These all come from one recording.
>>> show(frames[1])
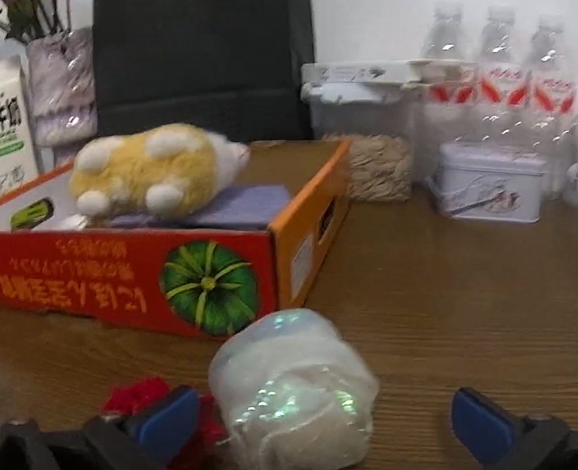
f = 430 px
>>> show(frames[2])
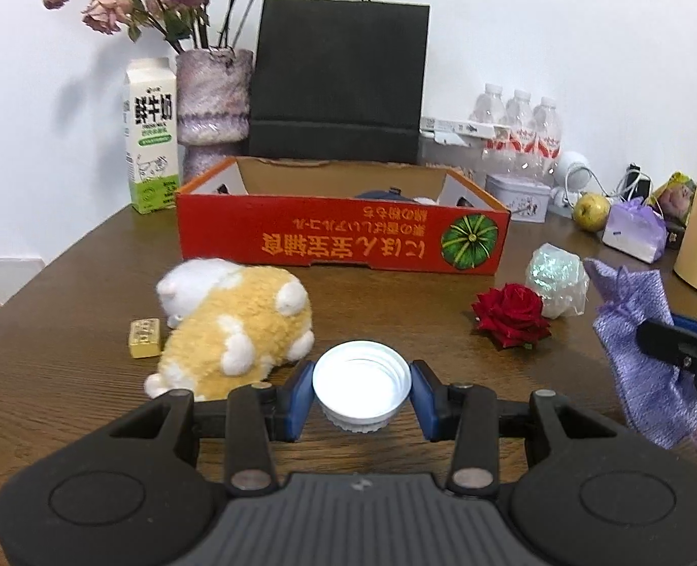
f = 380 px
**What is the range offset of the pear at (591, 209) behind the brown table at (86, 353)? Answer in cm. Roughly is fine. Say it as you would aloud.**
Thirty-two centimetres

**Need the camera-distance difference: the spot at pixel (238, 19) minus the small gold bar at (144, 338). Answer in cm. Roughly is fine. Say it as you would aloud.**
Thirty centimetres

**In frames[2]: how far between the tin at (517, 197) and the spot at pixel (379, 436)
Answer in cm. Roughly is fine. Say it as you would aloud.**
Fifty centimetres

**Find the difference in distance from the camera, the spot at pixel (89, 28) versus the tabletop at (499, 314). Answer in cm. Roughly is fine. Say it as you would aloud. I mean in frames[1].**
Twenty-one centimetres

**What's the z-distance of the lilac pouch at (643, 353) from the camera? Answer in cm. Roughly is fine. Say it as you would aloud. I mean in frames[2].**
Fifteen centimetres

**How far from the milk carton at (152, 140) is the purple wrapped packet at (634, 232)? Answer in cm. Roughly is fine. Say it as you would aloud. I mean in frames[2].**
Seventy-four centimetres

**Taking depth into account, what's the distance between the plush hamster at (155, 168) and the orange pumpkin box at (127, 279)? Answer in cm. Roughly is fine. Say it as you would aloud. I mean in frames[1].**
Seven centimetres

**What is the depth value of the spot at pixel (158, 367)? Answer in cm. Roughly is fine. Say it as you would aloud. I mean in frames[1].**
Twenty-two centimetres

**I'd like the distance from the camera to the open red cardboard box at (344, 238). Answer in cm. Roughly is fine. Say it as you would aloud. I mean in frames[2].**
Thirty-five centimetres

